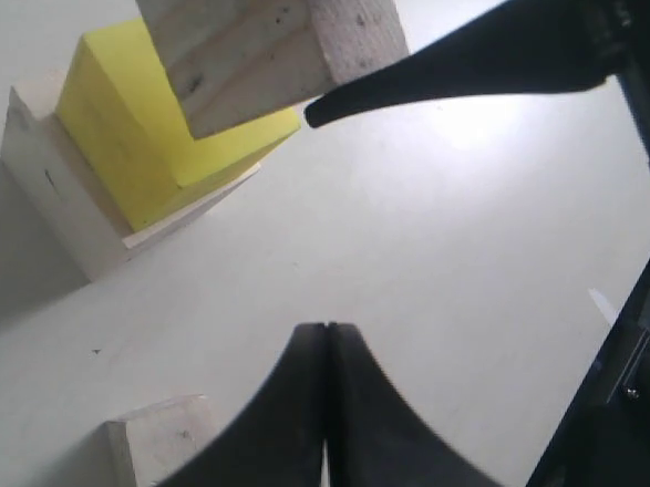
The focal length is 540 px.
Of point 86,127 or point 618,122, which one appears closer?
point 86,127

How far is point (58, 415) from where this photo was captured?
0.270 meters

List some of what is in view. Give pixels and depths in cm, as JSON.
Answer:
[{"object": "yellow cube", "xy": [141, 133], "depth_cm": 18.2}]

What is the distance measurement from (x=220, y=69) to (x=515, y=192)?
42.1 centimetres

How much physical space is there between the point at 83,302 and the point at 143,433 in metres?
0.079

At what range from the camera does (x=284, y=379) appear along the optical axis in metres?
0.091

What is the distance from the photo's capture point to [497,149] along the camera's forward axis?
51.3cm

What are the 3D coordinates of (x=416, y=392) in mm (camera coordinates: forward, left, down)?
(391, -65, 105)

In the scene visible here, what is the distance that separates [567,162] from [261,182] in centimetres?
36.3

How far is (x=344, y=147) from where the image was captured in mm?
411

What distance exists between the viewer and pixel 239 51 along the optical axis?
0.135 m

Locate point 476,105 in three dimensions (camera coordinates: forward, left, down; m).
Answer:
(0.512, -0.144, -0.131)

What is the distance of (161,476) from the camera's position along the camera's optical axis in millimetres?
252

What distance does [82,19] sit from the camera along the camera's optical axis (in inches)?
12.77

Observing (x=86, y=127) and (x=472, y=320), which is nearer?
(x=86, y=127)

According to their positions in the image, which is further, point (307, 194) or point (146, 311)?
point (307, 194)

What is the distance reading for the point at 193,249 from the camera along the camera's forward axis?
32.7 centimetres

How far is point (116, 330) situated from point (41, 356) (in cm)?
3.7
